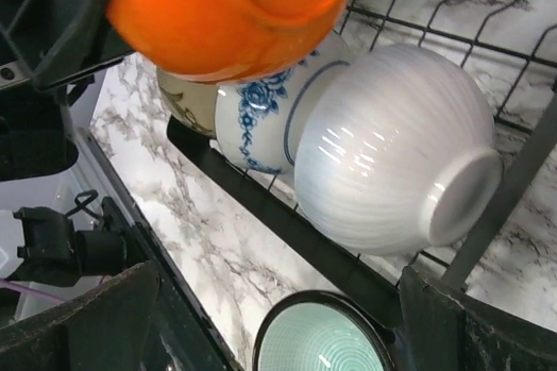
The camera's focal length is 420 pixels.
In the gripper's forward direction, the gap from the tips to the white ribbed bowl near (399, 167) measures 5.6 centimetres.
To be level with the blue-patterned near (262, 95), the gripper must still advance 13.3 centimetres.
Looking through the camera, the beige bowl near (190, 101) is about 30.3 centimetres away.
In this image, the beige bowl near (190, 101) sits on the gripper's left.
The TCP must translate sideways to align with the blue-patterned near (262, 95), by 1.1 centimetres to the left.
The side of the gripper that the white ribbed bowl near (399, 167) is on is the right.
